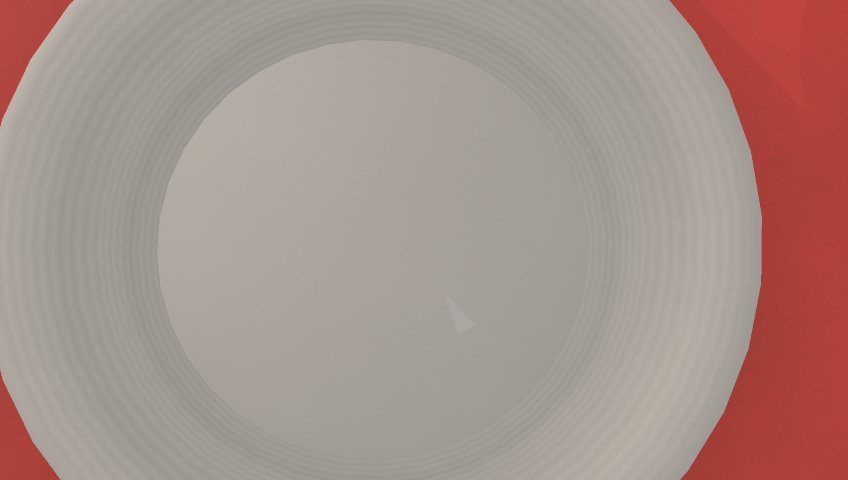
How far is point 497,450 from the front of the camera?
46.6 cm

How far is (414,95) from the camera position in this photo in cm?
48.6

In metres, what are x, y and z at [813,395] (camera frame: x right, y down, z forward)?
(0.081, 0.032, 0.476)

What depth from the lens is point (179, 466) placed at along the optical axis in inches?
18.15

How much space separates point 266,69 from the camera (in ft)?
1.60

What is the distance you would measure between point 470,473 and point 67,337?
3.40 inches

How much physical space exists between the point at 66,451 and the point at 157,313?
1.40 inches

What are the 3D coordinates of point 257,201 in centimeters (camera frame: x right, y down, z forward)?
(-3.5, -0.8, 48.1)

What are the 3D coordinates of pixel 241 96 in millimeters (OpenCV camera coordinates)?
(-39, -30, 486)

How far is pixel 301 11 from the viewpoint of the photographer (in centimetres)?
48.6

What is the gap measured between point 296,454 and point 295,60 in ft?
0.28

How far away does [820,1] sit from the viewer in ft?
1.62

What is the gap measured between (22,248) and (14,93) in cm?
3.3

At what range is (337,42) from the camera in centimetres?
48.9

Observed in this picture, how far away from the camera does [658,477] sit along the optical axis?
457 millimetres

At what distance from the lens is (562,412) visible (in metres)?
0.47

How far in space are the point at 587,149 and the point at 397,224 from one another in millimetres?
43

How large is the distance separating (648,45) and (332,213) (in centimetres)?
7.5
